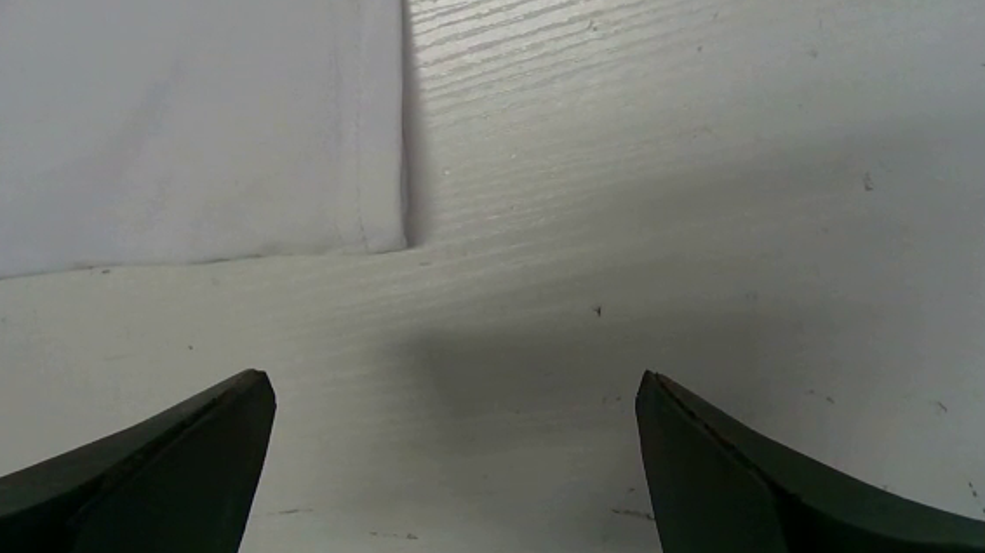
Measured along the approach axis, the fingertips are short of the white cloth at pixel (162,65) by 91mm.
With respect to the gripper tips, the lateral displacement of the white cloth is 84mm to the left.
